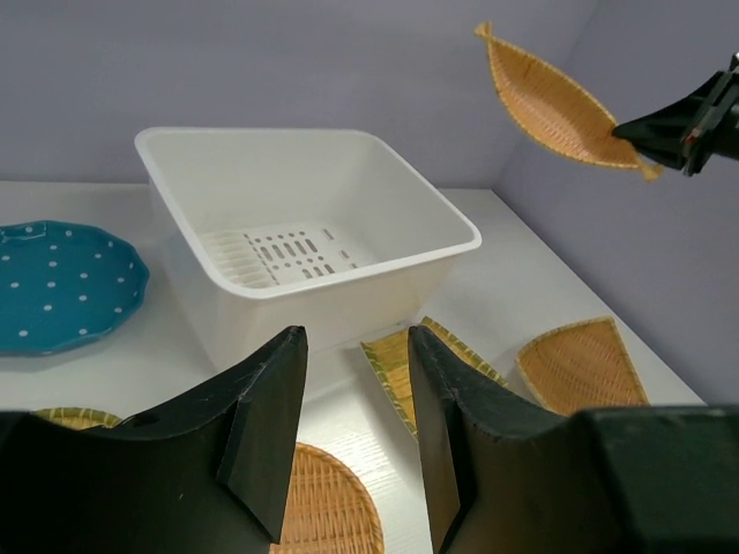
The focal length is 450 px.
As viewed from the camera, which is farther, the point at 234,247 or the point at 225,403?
the point at 234,247

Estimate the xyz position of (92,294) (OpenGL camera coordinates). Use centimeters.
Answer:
(-31.3, -1.3, -50.1)

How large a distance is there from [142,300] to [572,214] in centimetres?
81.6

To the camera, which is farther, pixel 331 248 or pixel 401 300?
pixel 331 248

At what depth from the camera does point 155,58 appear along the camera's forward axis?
581 millimetres

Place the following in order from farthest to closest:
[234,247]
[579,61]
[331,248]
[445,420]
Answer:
1. [579,61]
2. [331,248]
3. [234,247]
4. [445,420]

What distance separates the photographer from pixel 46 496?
0.04 meters

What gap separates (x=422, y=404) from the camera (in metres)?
0.11

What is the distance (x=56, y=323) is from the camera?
46.1 centimetres

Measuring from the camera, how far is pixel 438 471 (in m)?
0.09

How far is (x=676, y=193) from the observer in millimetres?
769

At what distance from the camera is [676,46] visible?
29.23 inches

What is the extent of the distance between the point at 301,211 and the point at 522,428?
677 millimetres

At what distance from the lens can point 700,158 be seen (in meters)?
0.50

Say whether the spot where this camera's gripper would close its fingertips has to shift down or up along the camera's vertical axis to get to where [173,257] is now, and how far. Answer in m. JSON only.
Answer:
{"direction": "up", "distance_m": 0.044}

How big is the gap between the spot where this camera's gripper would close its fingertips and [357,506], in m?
0.33

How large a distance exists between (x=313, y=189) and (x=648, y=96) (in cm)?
61.5

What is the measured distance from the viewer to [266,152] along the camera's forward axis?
59.4cm

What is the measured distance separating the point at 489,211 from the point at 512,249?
130 millimetres

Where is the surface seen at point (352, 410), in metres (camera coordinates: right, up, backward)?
(-0.023, -0.143, -0.511)

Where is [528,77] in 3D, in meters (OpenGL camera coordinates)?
(0.198, 0.262, -0.570)

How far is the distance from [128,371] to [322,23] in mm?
532

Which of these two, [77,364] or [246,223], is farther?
[246,223]

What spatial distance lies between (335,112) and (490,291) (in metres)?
0.40

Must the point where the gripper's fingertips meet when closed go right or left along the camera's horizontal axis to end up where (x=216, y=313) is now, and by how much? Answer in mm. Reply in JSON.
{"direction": "left", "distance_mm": 135}

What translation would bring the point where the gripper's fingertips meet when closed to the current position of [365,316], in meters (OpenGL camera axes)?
(-0.003, -0.022, -0.379)

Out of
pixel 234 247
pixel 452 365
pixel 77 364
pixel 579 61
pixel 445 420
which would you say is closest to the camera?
pixel 445 420
